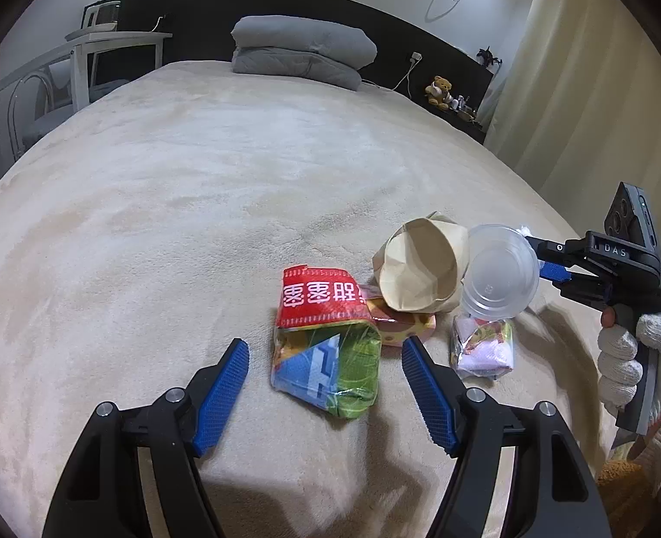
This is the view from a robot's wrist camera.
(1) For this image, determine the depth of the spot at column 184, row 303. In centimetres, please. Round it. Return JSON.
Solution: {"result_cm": 13}
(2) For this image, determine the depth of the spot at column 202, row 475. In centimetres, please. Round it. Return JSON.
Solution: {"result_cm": 8}
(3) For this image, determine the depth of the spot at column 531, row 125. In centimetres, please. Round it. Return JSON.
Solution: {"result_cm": 124}
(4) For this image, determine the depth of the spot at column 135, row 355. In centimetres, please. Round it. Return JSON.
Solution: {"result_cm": 10}
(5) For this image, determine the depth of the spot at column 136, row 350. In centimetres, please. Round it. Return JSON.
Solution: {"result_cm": 10}
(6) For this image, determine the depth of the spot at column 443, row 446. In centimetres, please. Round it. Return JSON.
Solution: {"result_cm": 6}
